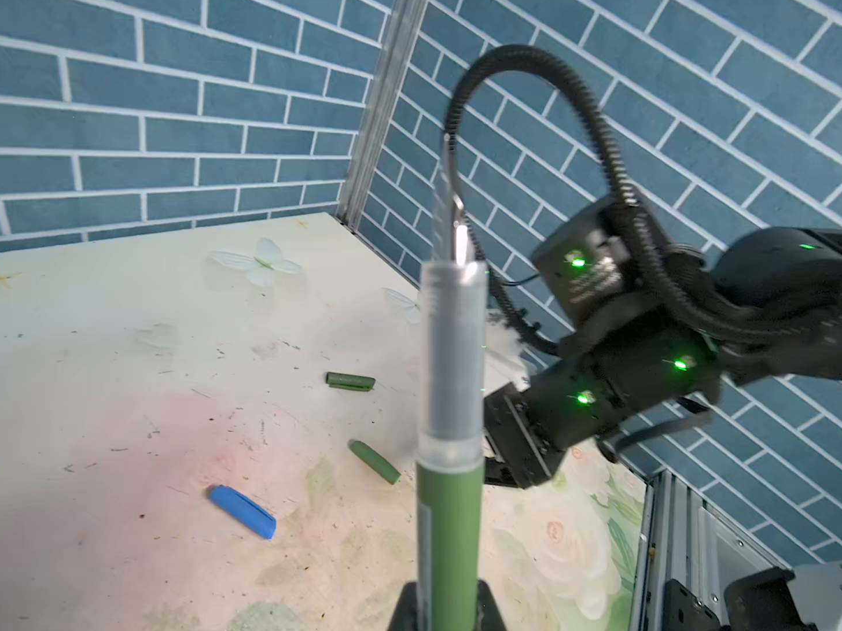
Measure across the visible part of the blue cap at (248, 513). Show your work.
Physical span ≈ 6.0 cm
Edge pixels: (214, 488), (274, 532)
Span in the image = sqrt((274 - 214)^2 + (532 - 488)^2) = 74 px
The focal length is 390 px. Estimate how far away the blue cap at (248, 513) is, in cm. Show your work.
Depth = focal length * physical span / span in the image = 390 * 6.0 / 74 = 31.6 cm
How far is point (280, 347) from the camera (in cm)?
45.8
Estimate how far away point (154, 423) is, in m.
0.340
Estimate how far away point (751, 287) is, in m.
0.196
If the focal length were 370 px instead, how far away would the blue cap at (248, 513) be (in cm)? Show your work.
Depth = focal length * physical span / span in the image = 370 * 6.0 / 74 = 30.0 cm
